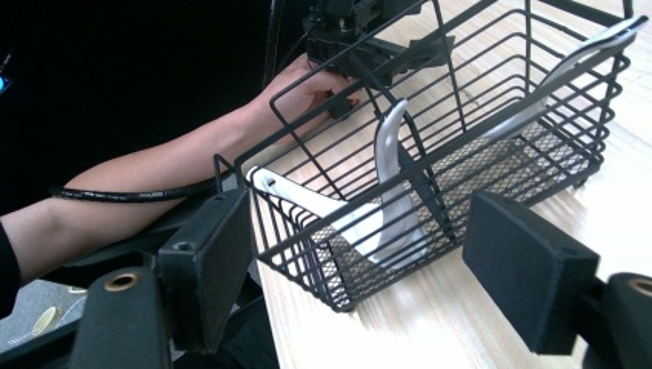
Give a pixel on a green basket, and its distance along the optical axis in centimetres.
I can't tell, because I don't see any green basket.
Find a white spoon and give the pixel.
(388, 223)
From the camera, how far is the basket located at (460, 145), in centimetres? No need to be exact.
I'd say 15 centimeters.
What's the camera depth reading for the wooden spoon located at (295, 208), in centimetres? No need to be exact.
I can't answer that: there isn't a wooden spoon in the photo.
